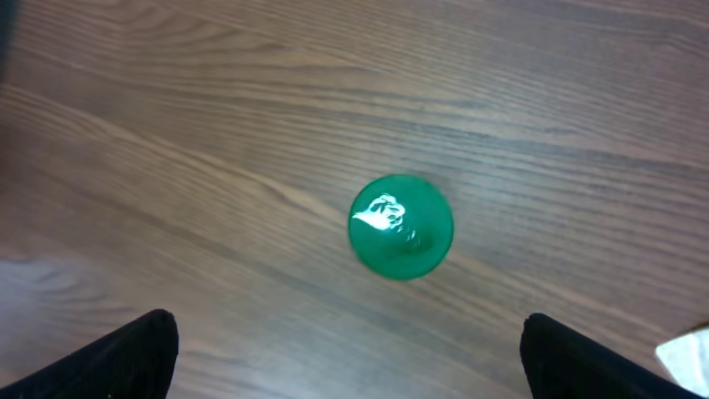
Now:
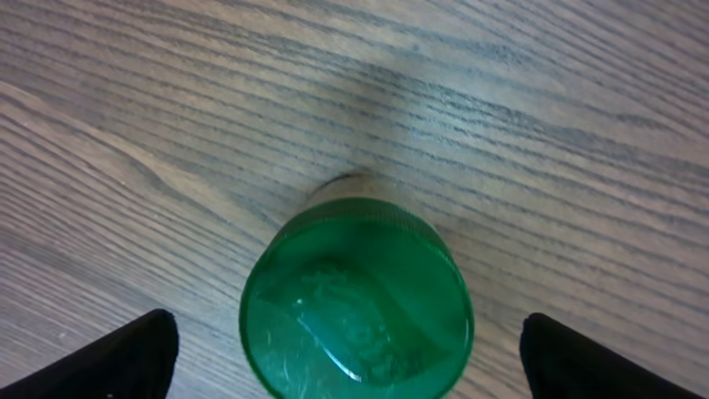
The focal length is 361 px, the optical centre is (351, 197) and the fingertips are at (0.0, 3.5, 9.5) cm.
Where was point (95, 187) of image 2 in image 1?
[247, 205]
